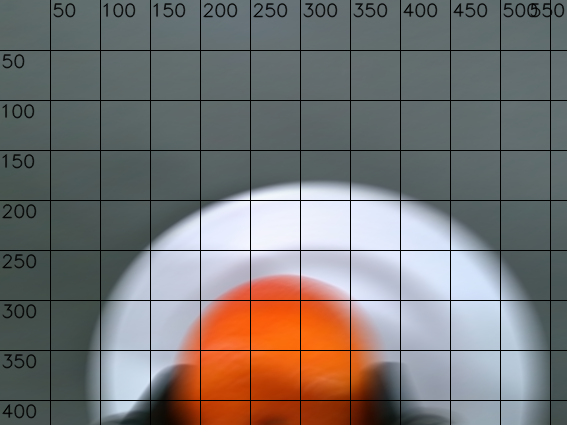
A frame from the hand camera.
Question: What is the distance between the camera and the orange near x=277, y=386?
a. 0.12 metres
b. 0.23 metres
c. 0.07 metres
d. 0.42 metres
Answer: a

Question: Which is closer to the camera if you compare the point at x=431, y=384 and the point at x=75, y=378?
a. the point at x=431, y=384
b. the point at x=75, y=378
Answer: a

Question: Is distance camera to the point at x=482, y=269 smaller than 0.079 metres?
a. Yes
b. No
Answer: b

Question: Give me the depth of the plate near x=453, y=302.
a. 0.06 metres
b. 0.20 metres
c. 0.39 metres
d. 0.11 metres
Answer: b

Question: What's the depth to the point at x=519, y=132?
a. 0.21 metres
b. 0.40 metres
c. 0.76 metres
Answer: a

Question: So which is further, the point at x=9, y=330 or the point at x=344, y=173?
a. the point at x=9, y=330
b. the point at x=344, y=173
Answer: a

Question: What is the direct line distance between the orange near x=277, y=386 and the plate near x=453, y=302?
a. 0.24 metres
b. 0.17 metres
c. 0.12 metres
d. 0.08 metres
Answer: c

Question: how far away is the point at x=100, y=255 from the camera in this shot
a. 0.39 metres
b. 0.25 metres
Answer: b

